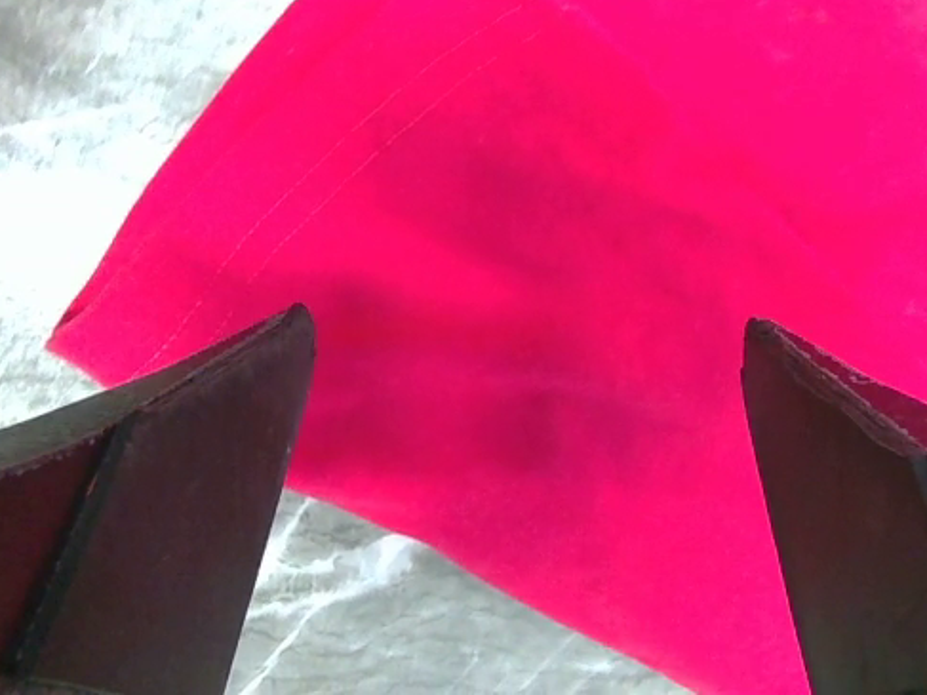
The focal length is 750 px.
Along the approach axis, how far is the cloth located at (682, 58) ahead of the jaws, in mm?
72 millimetres
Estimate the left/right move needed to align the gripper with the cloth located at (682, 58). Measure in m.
Right: 0.036 metres
